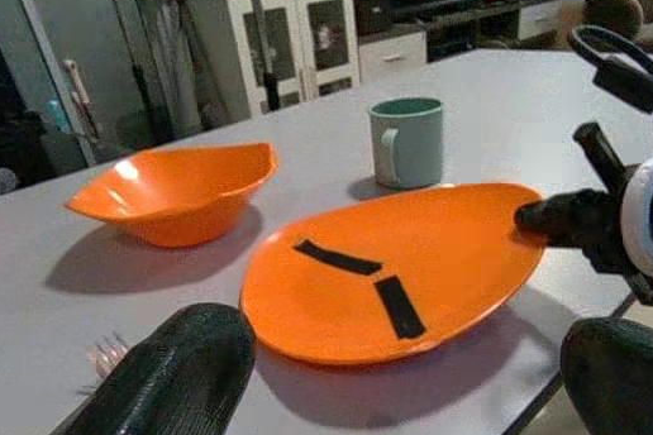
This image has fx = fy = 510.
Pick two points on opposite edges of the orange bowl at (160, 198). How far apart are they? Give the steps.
Real size ≈ 16.3 cm
Endpoints: (66, 205), (253, 192)
Size in pixels = √((253 − 66)² + (205 − 192)²) = 187 px
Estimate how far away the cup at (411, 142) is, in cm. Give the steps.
Real size ≈ 7.1 cm
Endpoints: (373, 142), (442, 142)
Size in pixels = 442 − 373 = 69 px
Distance = focal length × real size / size in pixels = 510 × 7.1 / 69 = 52.5 cm
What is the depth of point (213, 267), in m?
0.433
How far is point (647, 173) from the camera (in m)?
0.253
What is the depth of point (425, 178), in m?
0.537
